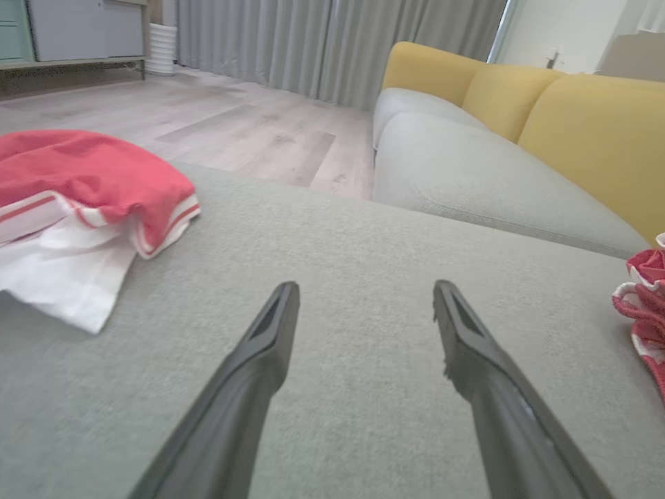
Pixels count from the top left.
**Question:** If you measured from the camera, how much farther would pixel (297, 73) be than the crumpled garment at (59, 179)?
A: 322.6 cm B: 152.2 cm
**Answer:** A

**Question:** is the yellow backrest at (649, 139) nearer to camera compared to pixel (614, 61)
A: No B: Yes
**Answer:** B

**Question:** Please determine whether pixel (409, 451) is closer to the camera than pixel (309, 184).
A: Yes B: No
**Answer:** A

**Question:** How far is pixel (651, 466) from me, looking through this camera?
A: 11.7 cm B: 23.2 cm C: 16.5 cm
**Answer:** C

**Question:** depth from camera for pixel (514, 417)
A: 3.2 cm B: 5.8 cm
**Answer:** B

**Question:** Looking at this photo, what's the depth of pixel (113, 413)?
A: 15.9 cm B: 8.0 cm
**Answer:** A

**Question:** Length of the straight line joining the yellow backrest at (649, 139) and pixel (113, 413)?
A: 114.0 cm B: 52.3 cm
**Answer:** A

